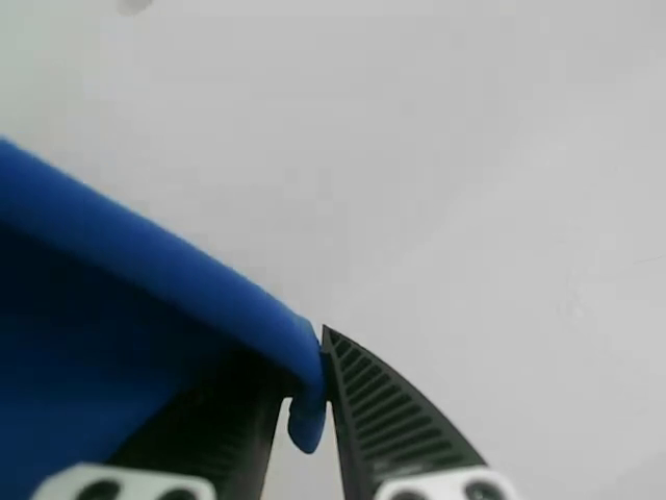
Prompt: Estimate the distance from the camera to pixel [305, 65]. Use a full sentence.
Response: As far as I can tell, pixel [305, 65] is 523 mm from the camera.

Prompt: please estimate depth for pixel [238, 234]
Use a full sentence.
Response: The z-distance from the camera to pixel [238, 234] is 572 mm.

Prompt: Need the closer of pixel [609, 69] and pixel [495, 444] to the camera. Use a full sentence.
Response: Between pixel [609, 69] and pixel [495, 444], the lens is nearest to pixel [609, 69].

